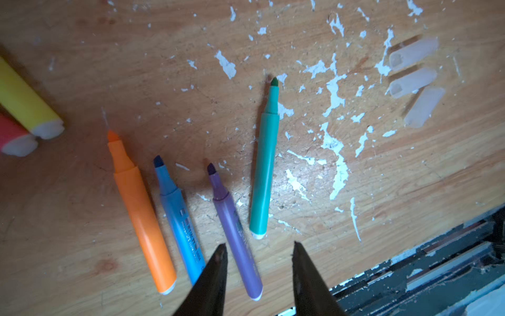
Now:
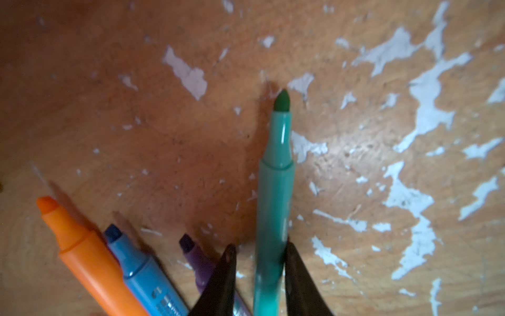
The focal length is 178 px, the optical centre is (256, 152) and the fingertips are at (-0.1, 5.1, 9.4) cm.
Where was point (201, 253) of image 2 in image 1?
[219, 178]
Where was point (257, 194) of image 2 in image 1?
[257, 136]
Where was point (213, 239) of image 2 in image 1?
[226, 172]
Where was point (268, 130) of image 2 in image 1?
[266, 97]
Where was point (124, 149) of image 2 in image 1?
[178, 104]
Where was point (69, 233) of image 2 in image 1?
[123, 159]
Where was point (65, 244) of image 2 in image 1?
[119, 167]
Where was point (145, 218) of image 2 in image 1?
[180, 155]
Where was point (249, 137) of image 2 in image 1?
[255, 102]
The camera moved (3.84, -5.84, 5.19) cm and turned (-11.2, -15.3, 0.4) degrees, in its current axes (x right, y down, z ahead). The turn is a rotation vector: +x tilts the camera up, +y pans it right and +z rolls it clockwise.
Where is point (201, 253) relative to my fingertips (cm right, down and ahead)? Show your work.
In image 1: (219, 178)
Lens distortion: small
Corrected for the turn = (219, 178) rotated by (11.2, 15.3, -0.4) degrees = (267, 143)
Parallax in y = 143 - 253 = -110 px
Pixels from centre = 143 - 152 = -9 px
Depth = (focal length * move down - pixels from centre * move ahead) / parallax = (178 * (-5.84) - (-9) * 5.19) / (-110) = (-1039.52 - (-46.71)) / (-110) = -992.81 / (-110) = 9.0 cm
Right of the camera ~ -2.8 cm
Down from the camera ~ 4.8 cm
From the fingertips = (right, down, depth) - fingertips = (-2.8, 4.8, 9.0) - (-0.1, 5.1, 9.4) = (-2.7, -0.3, -0.4) cm
Would the fingertips close on that exact spot? maybe
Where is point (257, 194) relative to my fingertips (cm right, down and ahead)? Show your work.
In image 1: (257, 136)
Lens distortion: small
Corrected for the turn = (257, 136) rotated by (11.2, 15.3, -0.4) degrees = (307, 98)
Parallax in y = 98 - 194 = -96 px
Pixels from centre = 98 - 152 = -54 px
Depth = (focal length * move down - pixels from centre * move ahead) / parallax = (178 * (-5.84) - (-54) * 5.19) / (-96) = (-1039.52 - (-280.26)) / (-96) = -759.26 / (-96) = 7.9 cm
Right of the camera = (x - centre x) * depth / focal length = (257 - 256) * 7.9 / 178 = 0.0 cm
Down from the camera = (y - centre y) * depth / focal length = (194 - 152) * 7.9 / 178 = 1.9 cm
From the fingertips = (right, down, depth) - fingertips = (0.0, 1.9, 7.9) - (-0.1, 5.1, 9.4) = (0.1, -3.2, -1.5) cm
Would the fingertips close on that exact spot? no
